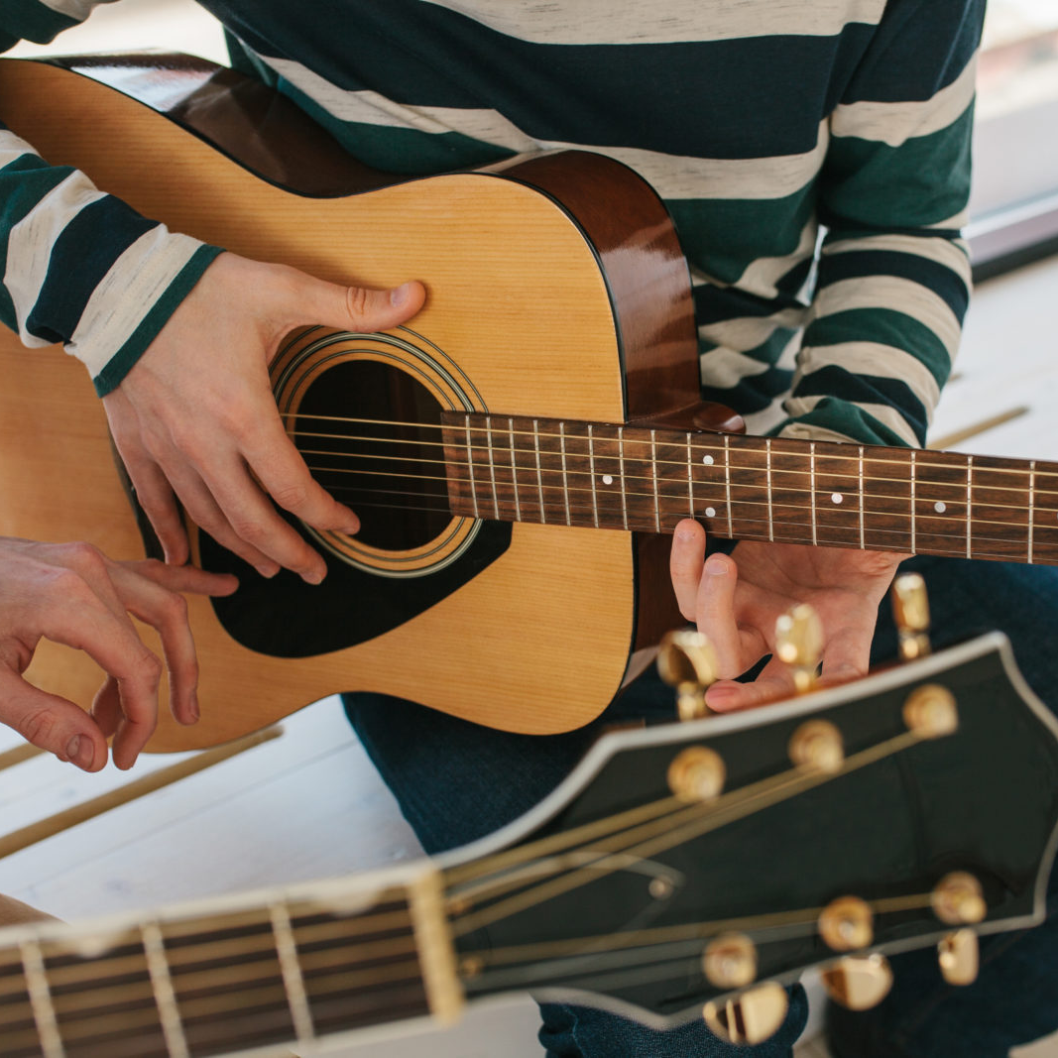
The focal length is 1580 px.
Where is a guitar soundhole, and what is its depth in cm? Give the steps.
Location: (377, 451)
Opposite edges: (336, 364), (423, 546)
Span in the image = √((423 - 336)² + (546 - 364)²) = 202 px
Real span ≈ 8.9 cm
Depth = focal length · real span / span in the image = 1580 · 8.9 / 202 = 69.6 cm
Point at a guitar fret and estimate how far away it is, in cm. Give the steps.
Location: (292, 971)
Opposite edges: (276, 899), (305, 1039)
Span in the image = √((305 - 276)² + (1039 - 899)²) = 143 px
Real span ≈ 4.2 cm
Depth = focal length · real span / span in the image = 1580 · 4.2 / 143 = 46.4 cm
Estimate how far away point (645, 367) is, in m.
0.670
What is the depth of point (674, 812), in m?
0.477
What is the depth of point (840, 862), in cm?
48.8
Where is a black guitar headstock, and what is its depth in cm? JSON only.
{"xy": [778, 846], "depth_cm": 48.5}
